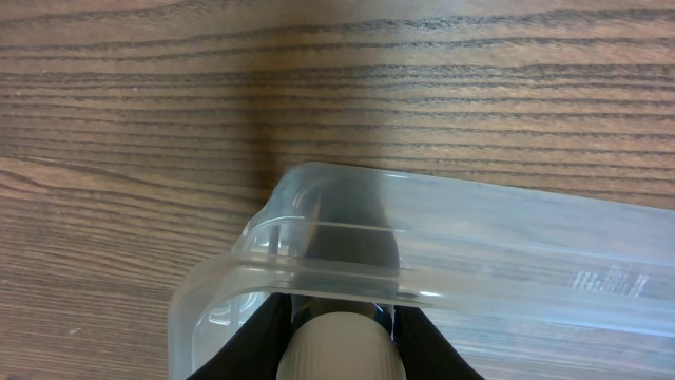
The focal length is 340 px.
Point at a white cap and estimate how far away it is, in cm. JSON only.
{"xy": [341, 348], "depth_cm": 7.2}
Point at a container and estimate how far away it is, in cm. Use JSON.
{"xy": [533, 269], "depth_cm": 19.0}
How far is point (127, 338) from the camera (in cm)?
21.4
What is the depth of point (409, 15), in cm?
13.9
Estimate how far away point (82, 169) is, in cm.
16.8
